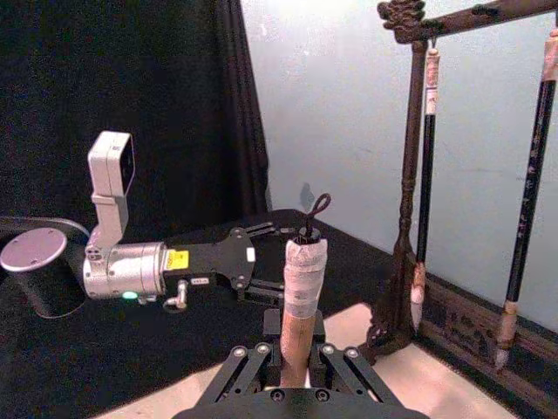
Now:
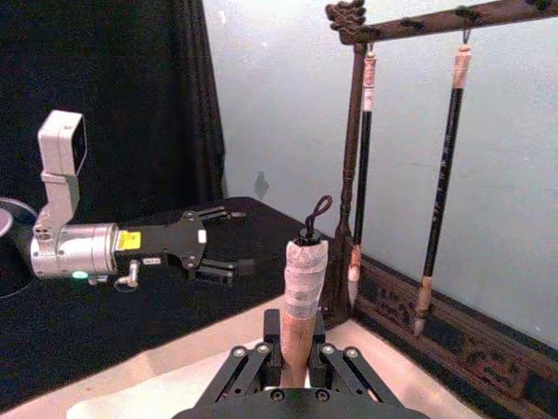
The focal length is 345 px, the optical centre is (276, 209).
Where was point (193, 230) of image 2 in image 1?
[242, 248]
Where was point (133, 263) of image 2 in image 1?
[182, 283]
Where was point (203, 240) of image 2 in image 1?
[252, 258]
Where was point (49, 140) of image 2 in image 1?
[98, 161]
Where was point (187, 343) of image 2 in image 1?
hidden
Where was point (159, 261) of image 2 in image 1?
[207, 281]
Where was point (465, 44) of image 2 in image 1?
[556, 28]
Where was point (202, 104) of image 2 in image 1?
[245, 117]
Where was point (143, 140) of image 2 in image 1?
[188, 156]
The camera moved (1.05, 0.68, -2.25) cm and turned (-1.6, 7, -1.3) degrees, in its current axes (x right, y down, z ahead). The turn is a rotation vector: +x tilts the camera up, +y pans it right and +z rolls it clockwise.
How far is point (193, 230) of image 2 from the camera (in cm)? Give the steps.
In image 1: (242, 248)
Lens distortion: small
Without the rotation = (242, 248) rotated by (1.6, -7, 1.3) degrees = (198, 238)
Disparity in y = 238 - 230 = 8 px, too small to triangulate
Depth: about 39.5 cm
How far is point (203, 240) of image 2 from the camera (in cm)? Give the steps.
In image 1: (252, 258)
Lens distortion: small
Without the rotation = (252, 258) rotated by (1.6, -7, 1.3) degrees = (208, 248)
Disparity in y = 248 - 240 = 8 px, too small to triangulate
Depth: about 38.4 cm
